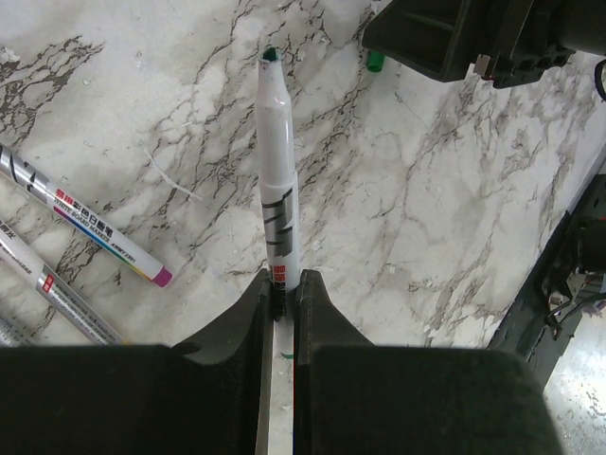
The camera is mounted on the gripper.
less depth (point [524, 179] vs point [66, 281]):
point [66, 281]
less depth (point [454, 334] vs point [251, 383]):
point [251, 383]
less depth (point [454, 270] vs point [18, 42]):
point [18, 42]
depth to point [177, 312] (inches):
8.0
